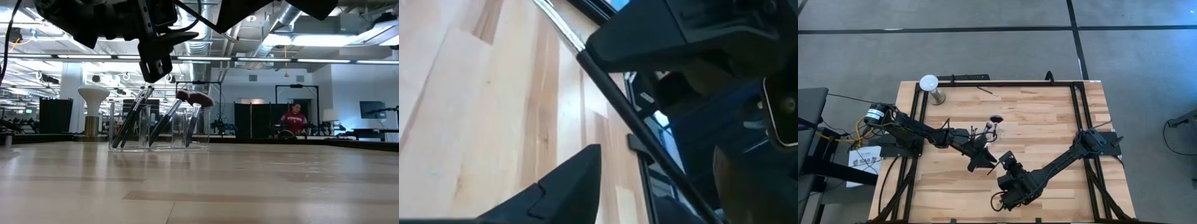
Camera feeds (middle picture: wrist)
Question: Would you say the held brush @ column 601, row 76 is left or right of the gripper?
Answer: left

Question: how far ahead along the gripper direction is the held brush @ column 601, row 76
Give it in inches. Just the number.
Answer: 0.4

